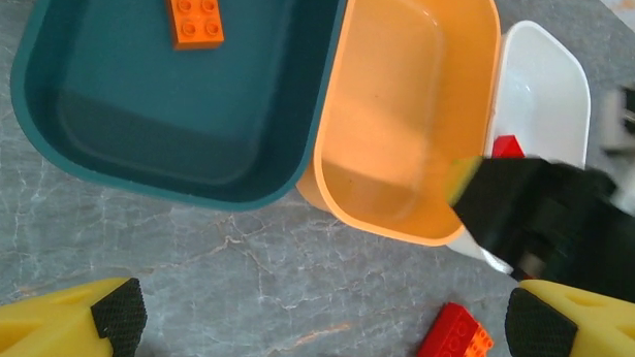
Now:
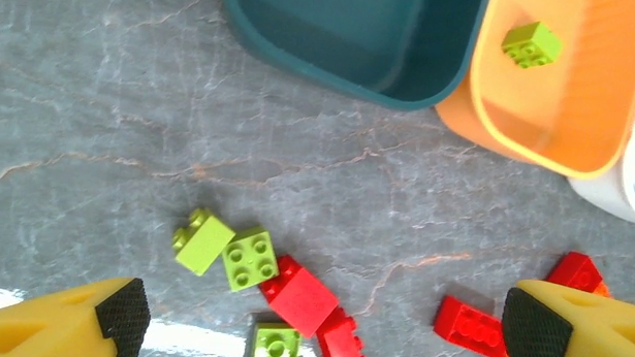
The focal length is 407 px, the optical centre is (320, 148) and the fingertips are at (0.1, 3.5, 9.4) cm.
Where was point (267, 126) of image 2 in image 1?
[112, 230]
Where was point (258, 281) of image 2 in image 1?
out of view
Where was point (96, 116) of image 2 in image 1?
out of view
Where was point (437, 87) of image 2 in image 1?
[283, 178]
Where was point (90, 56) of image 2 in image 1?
out of view
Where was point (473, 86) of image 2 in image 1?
[316, 174]
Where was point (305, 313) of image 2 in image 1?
out of view
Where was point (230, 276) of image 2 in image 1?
out of view
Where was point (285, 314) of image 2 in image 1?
out of view
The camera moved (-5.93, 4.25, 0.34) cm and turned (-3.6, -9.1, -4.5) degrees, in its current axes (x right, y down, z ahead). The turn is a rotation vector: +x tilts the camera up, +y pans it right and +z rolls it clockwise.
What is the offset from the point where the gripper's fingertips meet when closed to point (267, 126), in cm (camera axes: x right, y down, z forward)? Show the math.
Same point in image 1: (112, 230)
Lens distortion: small
Corrected for the turn = (112, 230) rotated by (3.6, 9.1, 4.5) degrees = (185, 186)
Parallax in x = 185 − 267 = -82 px
Pixels from centre = 185 − 320 = -135 px
Depth = (focal length × move right − pixels from centre × move ahead) / parallax = (407 × (-5.93) − (-135) × 0.34) / (-82) = (-2413.51 − (-45.9)) / (-82) = -2367.61 / (-82) = 28.9 cm
Right of the camera = (x − centre x) × depth / focal length = (267 − 320) × 28.9 / 407 = -3.8 cm
Down from the camera = (y − centre y) × depth / focal length = (126 − 148) × 28.9 / 407 = -1.6 cm
Offset = (right, down, depth) − fingertips = (-3.8, -1.6, 28.9) − (0.1, 3.5, 9.4) = (-3.9, -5.1, 19.5) cm
Would the fingertips close on that exact spot? no
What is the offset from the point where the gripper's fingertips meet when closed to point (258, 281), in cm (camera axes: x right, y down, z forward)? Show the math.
Same point in image 1: out of view, so can't triangulate
Depth by eye ≈ 26.1 cm
Right of the camera = (x − centre x) × depth / focal length = (258 − 320) × 26.1 / 407 = -4.0 cm
Down from the camera = (y − centre y) × depth / focal length = (281 − 148) × 26.1 / 407 = 8.5 cm
Offset = (right, down, depth) − fingertips = (-4.0, 8.5, 26.1) − (0.1, 3.5, 9.4) = (-4.1, 5.0, 16.7) cm
Would the fingertips close on that exact spot? no
